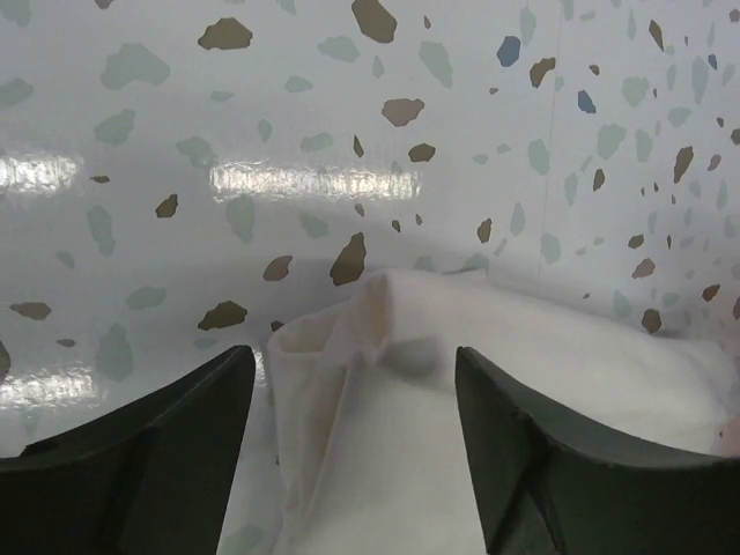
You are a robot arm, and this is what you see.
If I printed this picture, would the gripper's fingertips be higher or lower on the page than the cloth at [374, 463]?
higher
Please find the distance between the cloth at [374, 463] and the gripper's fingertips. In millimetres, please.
46 millimetres
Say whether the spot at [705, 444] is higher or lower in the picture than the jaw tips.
lower
